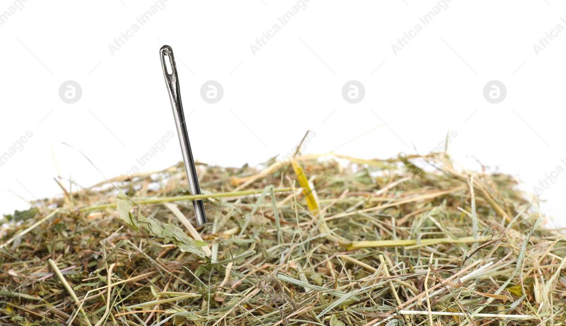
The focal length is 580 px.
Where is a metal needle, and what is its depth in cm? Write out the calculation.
Position in the image: (183, 130)
Edges: (164, 45), (201, 223)
Apparent size = √((201 − 164)² + (223 − 45)²) = 182 px
Physical size ≈ 4.8 cm
Depth = focal length × physical size ÷ apparent size = 580 × 4.8 ÷ 182 = 15.3 cm
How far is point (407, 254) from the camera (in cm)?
19.4
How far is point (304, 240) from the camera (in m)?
0.20
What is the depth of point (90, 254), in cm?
19.7
